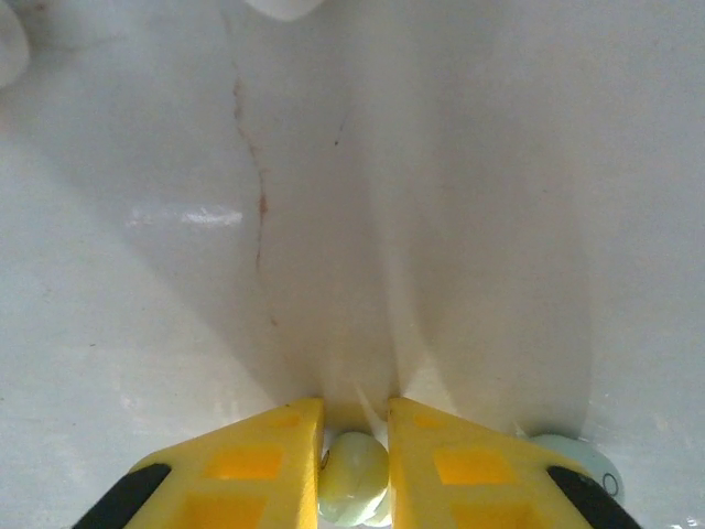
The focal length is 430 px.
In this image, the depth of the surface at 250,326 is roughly 7.9 centimeters.
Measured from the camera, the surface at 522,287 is 7.0 centimeters away.
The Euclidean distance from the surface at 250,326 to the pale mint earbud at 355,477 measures 3.6 centimeters.
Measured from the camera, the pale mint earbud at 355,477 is 8.3 centimeters away.
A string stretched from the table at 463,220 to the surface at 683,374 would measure 5.4 centimeters.
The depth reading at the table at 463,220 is 6.4 centimeters.
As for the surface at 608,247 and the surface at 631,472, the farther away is the surface at 631,472.
